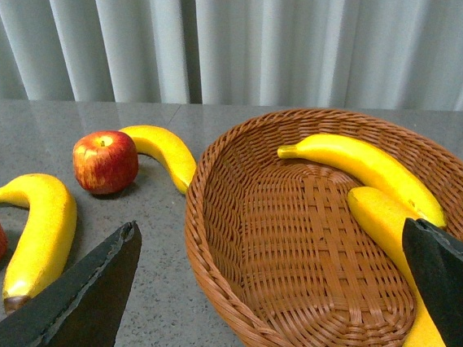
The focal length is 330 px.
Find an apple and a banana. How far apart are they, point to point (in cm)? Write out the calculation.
Apple: pixel (106, 163), depth ~ 35.1 cm
Banana: pixel (156, 142), depth ~ 42.0 cm
Difference in the image plane ~ 4.6 cm
Depth difference = 42.0 - 35.1 = 6.9 cm
Total distance = sqrt(difference in the image plane**2 + depth difference**2) = sqrt(4.6**2 + 6.9**2) = 8.3 cm
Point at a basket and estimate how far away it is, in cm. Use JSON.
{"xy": [290, 271], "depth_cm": 27.0}
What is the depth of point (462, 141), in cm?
50.3
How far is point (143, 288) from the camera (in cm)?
26.6
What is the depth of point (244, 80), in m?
0.645
